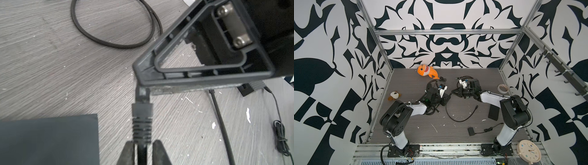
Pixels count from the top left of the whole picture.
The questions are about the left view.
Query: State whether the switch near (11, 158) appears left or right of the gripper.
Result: left
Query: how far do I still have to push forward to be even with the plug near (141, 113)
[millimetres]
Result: about 7 millimetres
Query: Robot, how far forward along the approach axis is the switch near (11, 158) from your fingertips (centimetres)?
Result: about 1.8 centimetres
